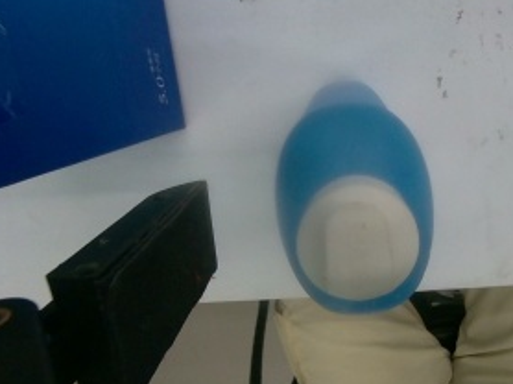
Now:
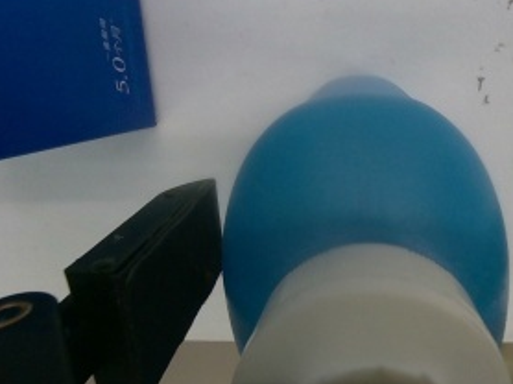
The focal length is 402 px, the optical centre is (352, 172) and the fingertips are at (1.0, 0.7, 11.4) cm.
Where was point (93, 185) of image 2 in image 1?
[135, 179]
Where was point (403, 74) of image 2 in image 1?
[379, 78]
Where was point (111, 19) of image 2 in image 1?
[154, 48]
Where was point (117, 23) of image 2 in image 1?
[157, 50]
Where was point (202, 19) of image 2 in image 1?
[218, 42]
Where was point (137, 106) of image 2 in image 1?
[171, 113]
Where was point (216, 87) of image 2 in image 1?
[232, 95]
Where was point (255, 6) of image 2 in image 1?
[260, 30]
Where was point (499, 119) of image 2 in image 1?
[456, 108]
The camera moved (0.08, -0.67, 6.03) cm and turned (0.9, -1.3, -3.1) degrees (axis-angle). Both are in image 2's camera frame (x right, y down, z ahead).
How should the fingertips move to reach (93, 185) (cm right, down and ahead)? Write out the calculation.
In image 1: (135, 179)
Lens distortion: small
With the camera's turn undone = (135, 179) rotated by (-0.9, 1.3, 3.1) degrees = (146, 174)
Disparity in x = 146 - 93 = 53 px
Pixels from centre = 146 - 352 = -206 px
Depth = (focal length * move right - pixels from centre * move ahead) / disparity = (402 * 0.08 - (-206) * 6.03) / 53 = (32.16 - (-1242.18)) / 53 = 1274.34 / 53 = 24.0 cm
Right of the camera = (x - centre x) * depth / focal length = (93 - 352) * 24.0 / 402 = -15.5 cm
Down from the camera = (y - centre y) * depth / focal length = (185 - 172) * 24.0 / 402 = 0.8 cm
From the fingertips = (right, down, depth) - fingertips = (-15.5, 0.8, 24.0) - (1.0, 0.7, 11.4) = (-16.5, 0.1, 12.6) cm
Is that point where the fingertips would close? no
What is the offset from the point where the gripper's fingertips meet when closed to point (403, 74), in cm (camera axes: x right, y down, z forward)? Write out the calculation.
In image 1: (379, 78)
Lens distortion: small
With the camera's turn undone = (379, 78) rotated by (-0.9, 1.3, 3.1) degrees = (393, 86)
Disparity in y = 86 - 74 = 12 px
Pixels from centre = 86 - 172 = -86 px
Depth = (focal length * move down - pixels from centre * move ahead) / disparity = (402 * (-0.67) - (-86) * 6.03) / 12 = (-269.34 - (-518.58)) / 12 = 249.24 / 12 = 20.8 cm
Right of the camera = (x - centre x) * depth / focal length = (403 - 352) * 20.8 / 402 = 2.6 cm
Down from the camera = (y - centre y) * depth / focal length = (74 - 172) * 20.8 / 402 = -5.1 cm
From the fingertips = (right, down, depth) - fingertips = (2.6, -5.1, 20.8) - (1.0, 0.7, 11.4) = (1.6, -5.8, 9.4) cm
Is that point where the fingertips would close? no
